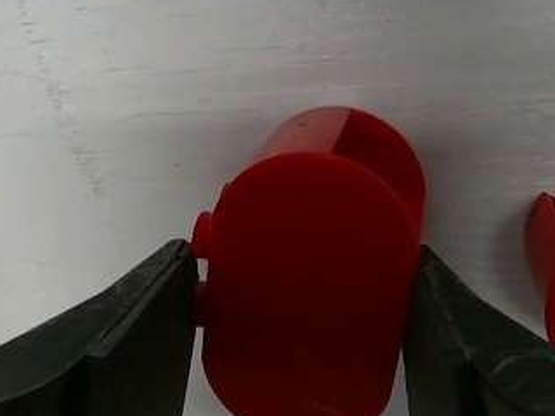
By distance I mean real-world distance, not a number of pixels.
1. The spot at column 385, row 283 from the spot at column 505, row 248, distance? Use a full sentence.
The Euclidean distance from the spot at column 385, row 283 to the spot at column 505, row 248 measures 3.9 centimetres.
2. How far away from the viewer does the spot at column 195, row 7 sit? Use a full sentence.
The distance from the camera to the spot at column 195, row 7 is 14.3 centimetres.
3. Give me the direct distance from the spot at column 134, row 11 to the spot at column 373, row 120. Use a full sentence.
A straight line from the spot at column 134, row 11 to the spot at column 373, row 120 would be 5.6 centimetres long.
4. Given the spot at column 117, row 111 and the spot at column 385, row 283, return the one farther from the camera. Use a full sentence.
Seen from the camera, of the spot at column 117, row 111 and the spot at column 385, row 283 the further one is the spot at column 117, row 111.
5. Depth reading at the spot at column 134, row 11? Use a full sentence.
The picture puts the spot at column 134, row 11 at a depth of 14.6 centimetres.
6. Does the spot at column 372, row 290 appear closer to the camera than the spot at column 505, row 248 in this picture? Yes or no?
Yes.
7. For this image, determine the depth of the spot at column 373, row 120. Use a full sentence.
From where the picture was taken, the spot at column 373, row 120 is about 14.1 centimetres away.
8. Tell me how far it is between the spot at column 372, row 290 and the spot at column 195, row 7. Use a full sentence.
Taking depth into account, the spot at column 372, row 290 and the spot at column 195, row 7 are 6.9 centimetres apart.
